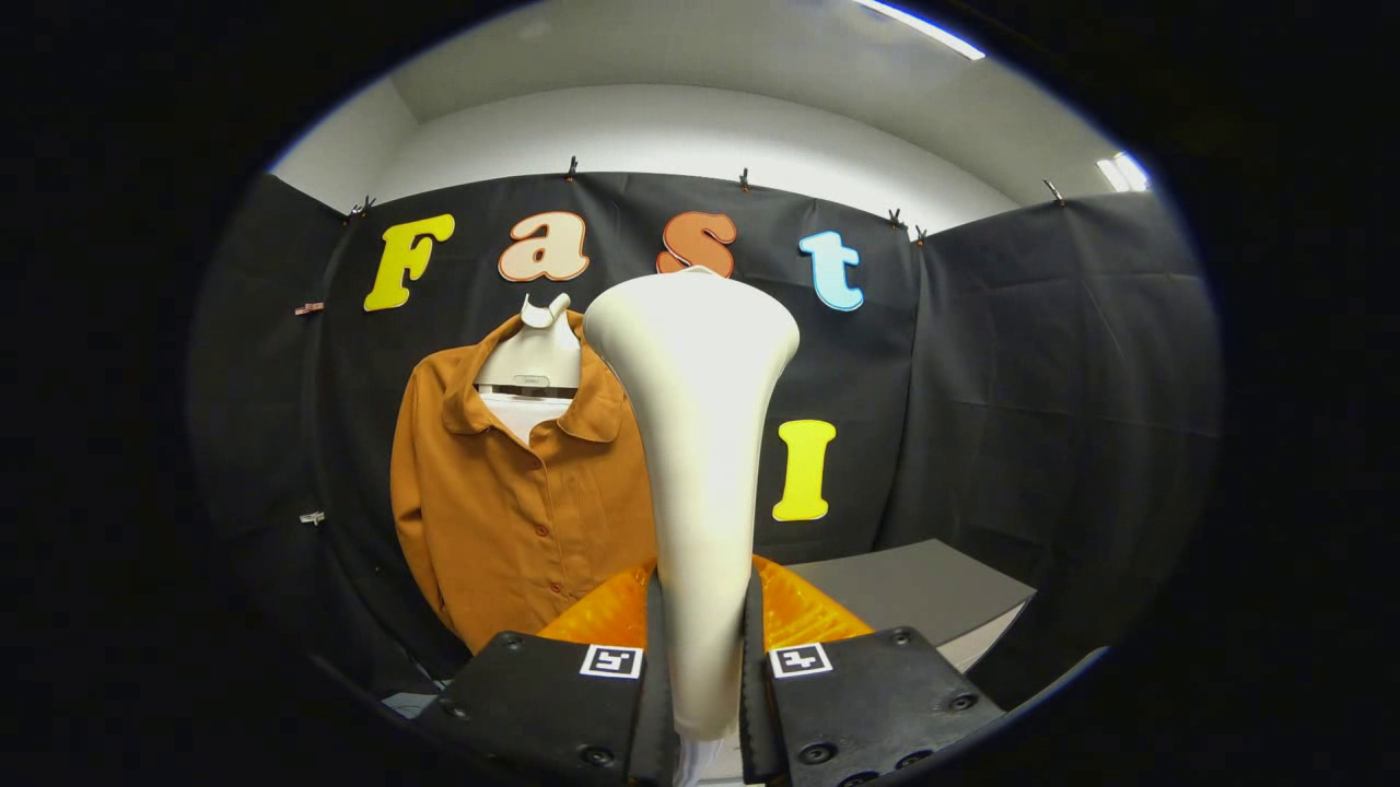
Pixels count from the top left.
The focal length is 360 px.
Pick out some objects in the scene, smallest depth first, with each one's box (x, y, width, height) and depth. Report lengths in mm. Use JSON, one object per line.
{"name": "brown button shirt", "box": [390, 310, 266, 343], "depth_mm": 365}
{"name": "yellow letter", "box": [499, 212, 91, 70], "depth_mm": 764}
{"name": "yellow letter", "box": [773, 420, 63, 101], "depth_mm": 889}

